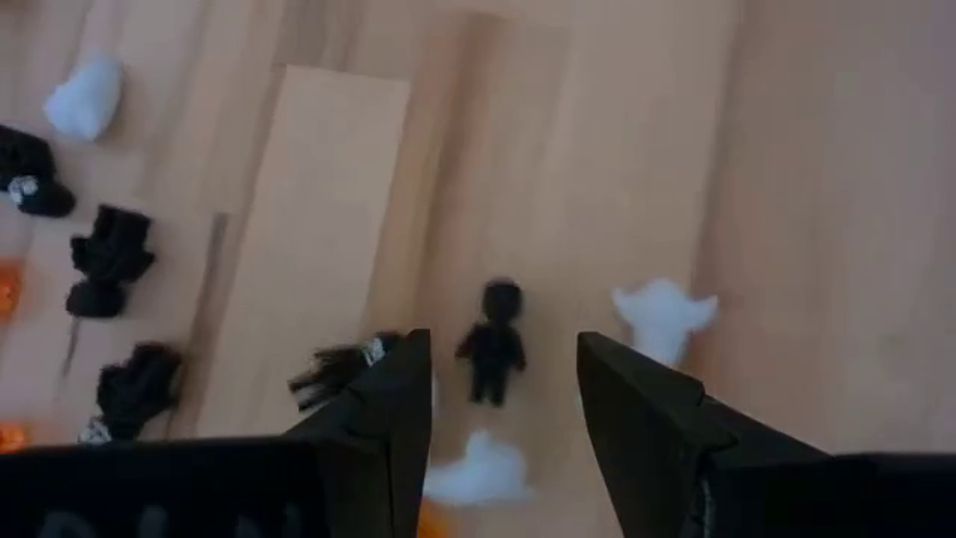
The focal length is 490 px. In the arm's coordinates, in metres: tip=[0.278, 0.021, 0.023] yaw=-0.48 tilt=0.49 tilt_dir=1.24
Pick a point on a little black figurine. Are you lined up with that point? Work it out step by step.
Little black figurine: pixel (493, 344)
Spot straight below the gripper: (525, 354)
Gap right in the image ≈ -0.009 m
Gap up in the image ≈ 0.003 m
Image right, in the arm's axes = (cos(yaw), sin(yaw)) = (cos(-0.48), sin(-0.48)) = (0.887, -0.462)
Image up, in the arm's axes = (-sin(yaw), cos(yaw)) = (0.462, 0.887)
Move = gap right × image right + gap up × image up = -0.009 × (0.887, -0.462) + 0.003 × (0.462, 0.887) = (-0.007, 0.007) m
New position = tip + move = (0.278, 0.021) + (-0.007, 0.007) = (0.271, 0.028) m
Length of the move = √((-0.007)² + 0.007²) = 0.010 m
Lined up (within 0.02 m)? 0.010 < 0.02, so yes
